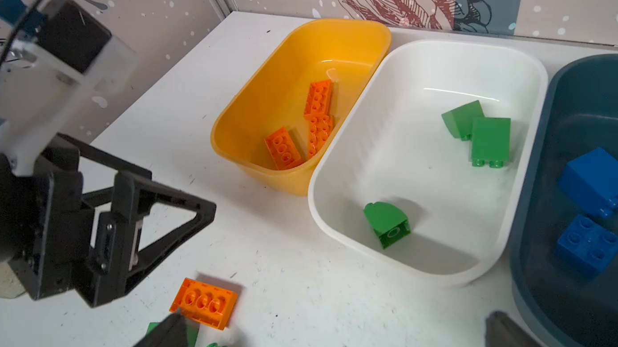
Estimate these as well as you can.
**I'm trying to figure out which is farther from the gripper's fingertips, the blue lego near [597, 181] or the yellow-orange container near [336, 49]. Which is it? Format: JSON**
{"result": "yellow-orange container"}

**Given the long orange lego near [203, 301], is the white tub near [396, 158] down or up from it in the picture? Format: JSON**
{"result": "up"}

**Pretend the robot grabs the white tub near [396, 158] and brings it to the blue lego near [597, 181]. Does the gripper carry it left or right in the frame? Format: JSON**
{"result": "right"}

**To get to the long orange lego near [203, 301], must the white tub near [396, 158] move right or left in the picture? Format: JSON**
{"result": "left"}

